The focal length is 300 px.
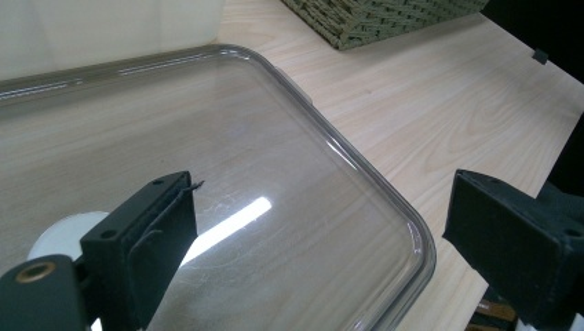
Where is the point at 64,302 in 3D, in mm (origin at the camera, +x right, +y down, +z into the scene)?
(-38, 23, 50)

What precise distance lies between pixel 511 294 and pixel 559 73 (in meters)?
0.522

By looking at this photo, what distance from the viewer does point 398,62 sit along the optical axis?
299 mm

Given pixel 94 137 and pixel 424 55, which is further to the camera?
pixel 424 55

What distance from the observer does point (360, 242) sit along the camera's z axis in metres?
0.165

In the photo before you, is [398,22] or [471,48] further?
[471,48]

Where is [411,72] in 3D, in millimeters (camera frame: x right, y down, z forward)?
(118, -92, 295)

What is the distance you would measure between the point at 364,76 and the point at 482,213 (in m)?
0.207

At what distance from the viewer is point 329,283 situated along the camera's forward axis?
0.479 feet

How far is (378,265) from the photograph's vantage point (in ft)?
0.524

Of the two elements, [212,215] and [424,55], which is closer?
[212,215]

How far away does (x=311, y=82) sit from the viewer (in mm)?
236

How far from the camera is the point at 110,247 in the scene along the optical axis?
0.190 feet

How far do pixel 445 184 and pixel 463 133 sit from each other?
7.5cm

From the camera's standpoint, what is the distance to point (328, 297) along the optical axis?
142mm

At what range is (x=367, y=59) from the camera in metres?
0.283

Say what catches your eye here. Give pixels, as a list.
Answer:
- clear tray [390, 197]

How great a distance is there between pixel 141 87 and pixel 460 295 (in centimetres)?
21.9
